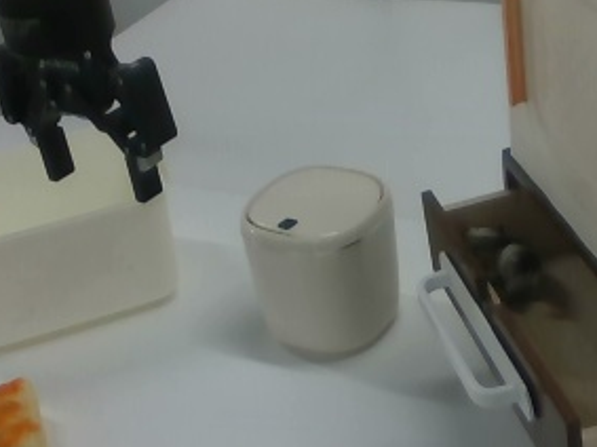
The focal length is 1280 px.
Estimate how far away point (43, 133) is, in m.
0.933
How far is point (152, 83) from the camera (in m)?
0.853
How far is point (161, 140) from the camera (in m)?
0.864
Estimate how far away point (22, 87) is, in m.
0.928
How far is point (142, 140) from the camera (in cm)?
85.8
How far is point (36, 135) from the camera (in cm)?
93.7
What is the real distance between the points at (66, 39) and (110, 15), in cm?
4.1
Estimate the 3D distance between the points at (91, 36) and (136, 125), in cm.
6.4
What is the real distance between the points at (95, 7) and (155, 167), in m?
0.116
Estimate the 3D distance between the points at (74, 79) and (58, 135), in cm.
8.7
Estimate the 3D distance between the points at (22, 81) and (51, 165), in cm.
6.4
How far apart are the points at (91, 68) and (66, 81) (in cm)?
2.3
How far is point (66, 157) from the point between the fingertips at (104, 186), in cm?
4.6
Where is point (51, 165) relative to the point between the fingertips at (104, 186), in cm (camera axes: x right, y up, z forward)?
-4.1, 1.6, 1.2
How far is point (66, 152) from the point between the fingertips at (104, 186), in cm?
4.7
